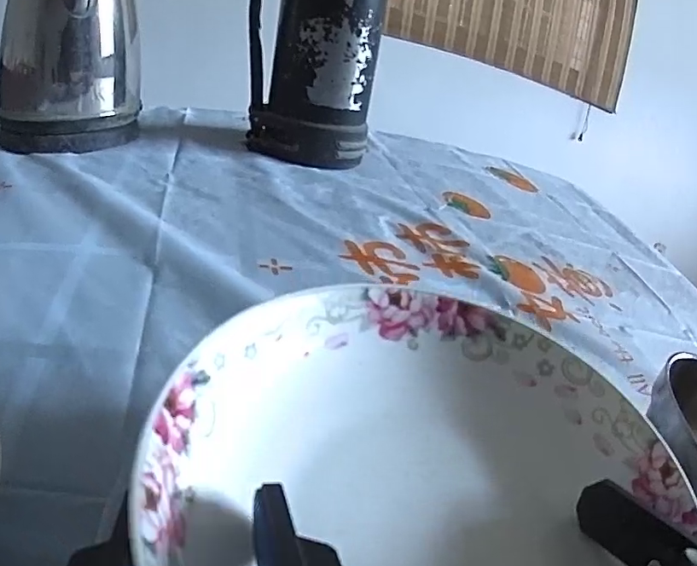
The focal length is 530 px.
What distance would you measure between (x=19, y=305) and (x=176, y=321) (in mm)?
87

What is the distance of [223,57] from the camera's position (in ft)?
5.335

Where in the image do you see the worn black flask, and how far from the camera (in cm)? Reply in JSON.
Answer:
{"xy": [318, 16], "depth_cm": 46.6}

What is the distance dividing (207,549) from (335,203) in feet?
1.215

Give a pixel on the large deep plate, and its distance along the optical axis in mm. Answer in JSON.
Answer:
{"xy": [399, 470], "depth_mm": 158}

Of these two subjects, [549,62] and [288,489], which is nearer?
[288,489]

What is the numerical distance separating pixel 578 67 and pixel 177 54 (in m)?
1.534

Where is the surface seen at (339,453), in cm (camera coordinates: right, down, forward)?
(-0.2, 5.2, 15.5)

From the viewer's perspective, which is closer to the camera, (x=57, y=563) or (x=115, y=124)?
(x=57, y=563)

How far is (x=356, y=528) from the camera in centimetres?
13.7

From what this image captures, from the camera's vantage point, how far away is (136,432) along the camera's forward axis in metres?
0.189

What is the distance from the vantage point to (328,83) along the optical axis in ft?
1.633

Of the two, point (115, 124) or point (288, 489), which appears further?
point (115, 124)

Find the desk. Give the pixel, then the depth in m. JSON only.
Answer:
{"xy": [66, 264], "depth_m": 0.280}

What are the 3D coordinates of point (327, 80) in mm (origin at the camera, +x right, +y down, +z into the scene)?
(-11, -202, 496)

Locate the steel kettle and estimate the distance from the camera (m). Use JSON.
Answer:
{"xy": [70, 50], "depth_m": 0.425}

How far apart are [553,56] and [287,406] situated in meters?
2.113

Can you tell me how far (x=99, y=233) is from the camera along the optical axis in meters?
0.321

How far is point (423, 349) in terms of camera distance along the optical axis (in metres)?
0.190

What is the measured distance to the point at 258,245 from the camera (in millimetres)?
351

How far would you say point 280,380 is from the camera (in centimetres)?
15.7
